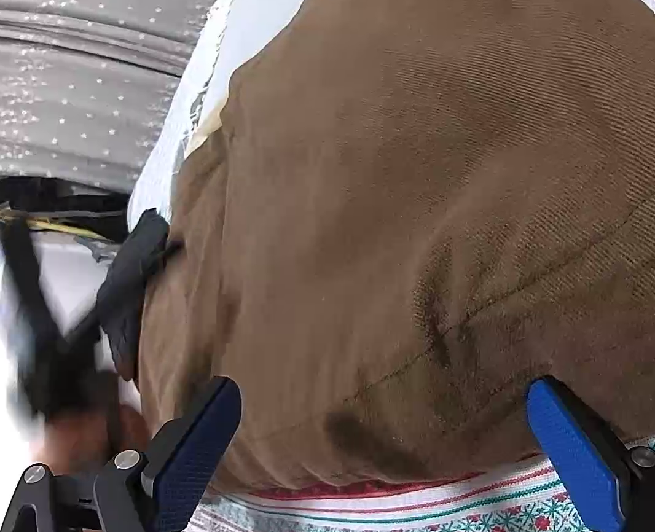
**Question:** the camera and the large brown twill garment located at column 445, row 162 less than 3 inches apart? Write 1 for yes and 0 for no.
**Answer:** 0

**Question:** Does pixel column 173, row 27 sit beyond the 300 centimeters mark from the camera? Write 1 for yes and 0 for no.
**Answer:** 0

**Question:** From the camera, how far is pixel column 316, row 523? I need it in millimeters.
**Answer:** ~248 millimeters

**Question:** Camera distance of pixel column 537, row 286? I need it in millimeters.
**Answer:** ~98 millimeters

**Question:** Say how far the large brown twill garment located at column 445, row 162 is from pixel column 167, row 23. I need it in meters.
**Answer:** ~2.472 meters

